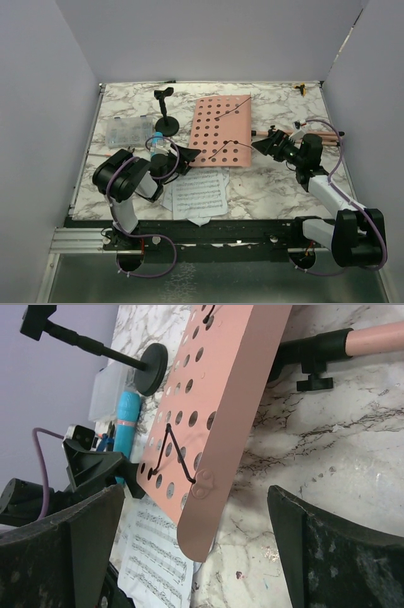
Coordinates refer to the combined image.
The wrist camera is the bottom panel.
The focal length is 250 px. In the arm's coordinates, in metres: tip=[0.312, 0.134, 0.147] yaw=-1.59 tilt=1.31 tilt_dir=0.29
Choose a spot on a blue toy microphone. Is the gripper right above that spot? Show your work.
Blue toy microphone: pixel (127, 409)
Spot straight below the gripper: (303, 504)
Offset right in the image ≈ -0.331 m
Offset up in the image ≈ 0.224 m
Image right, in the arm's axes = (cos(yaw), sin(yaw)) = (cos(-1.59), sin(-1.59)) = (-0.019, -1.000)
Image up, in the arm's axes = (-sin(yaw), cos(yaw)) = (1.000, -0.019)
Move = offset right × image right + offset up × image up = -0.331 × (-0.019, -1.000) + 0.224 × (1.000, -0.019) = (0.230, 0.327) m
Target = tip + move = (0.312, 0.134) + (0.230, 0.327) = (0.542, 0.461) m
Distance to move = √(0.230² + 0.327²) = 0.400 m
Lined up (within 0.02 m)? 0.400 ≥ 0.02, so no
